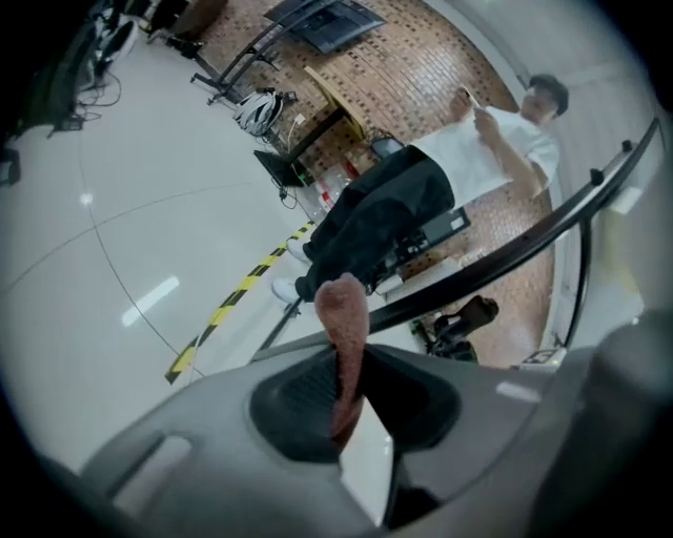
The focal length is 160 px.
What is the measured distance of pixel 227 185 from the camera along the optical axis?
26.24 inches

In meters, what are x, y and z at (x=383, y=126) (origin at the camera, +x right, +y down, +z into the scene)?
(0.337, -1.236, 1.105)

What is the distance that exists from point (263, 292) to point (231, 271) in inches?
5.72

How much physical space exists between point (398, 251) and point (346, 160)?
835 mm

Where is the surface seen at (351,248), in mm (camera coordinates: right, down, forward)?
(25, -70, 549)

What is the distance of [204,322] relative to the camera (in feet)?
1.213

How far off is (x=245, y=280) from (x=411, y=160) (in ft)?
2.569

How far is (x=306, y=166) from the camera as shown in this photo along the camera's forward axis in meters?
1.389

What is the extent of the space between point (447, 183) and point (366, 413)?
106.1cm

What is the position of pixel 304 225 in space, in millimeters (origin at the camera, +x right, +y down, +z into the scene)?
(-282, -308, 1098)

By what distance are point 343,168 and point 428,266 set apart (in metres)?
1.331

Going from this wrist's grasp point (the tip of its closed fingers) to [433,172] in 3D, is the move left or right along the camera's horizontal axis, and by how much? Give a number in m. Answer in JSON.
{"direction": "right", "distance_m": 0.279}

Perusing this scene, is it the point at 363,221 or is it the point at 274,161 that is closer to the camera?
the point at 363,221

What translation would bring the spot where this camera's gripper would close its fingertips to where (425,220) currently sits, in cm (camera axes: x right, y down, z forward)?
(26.5, -21.8, 38.9)

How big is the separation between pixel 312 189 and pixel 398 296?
1.296 m

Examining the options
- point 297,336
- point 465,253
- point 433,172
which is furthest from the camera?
point 465,253

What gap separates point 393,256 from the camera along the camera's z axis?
1283mm

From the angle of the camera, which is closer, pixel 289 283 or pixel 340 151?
pixel 289 283

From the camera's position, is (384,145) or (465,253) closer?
(384,145)

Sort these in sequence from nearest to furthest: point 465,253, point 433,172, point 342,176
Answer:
1. point 433,172
2. point 342,176
3. point 465,253

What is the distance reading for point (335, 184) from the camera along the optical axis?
3.585 feet

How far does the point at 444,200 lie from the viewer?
46.0 centimetres

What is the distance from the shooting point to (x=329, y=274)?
1.981 ft

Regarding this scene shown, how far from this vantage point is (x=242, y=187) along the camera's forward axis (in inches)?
29.51

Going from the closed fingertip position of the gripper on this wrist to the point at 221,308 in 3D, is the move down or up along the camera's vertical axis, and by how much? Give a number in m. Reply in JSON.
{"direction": "down", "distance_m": 0.074}

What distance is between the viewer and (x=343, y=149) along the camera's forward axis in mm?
1266

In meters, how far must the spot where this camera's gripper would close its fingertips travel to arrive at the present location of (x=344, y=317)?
0.025
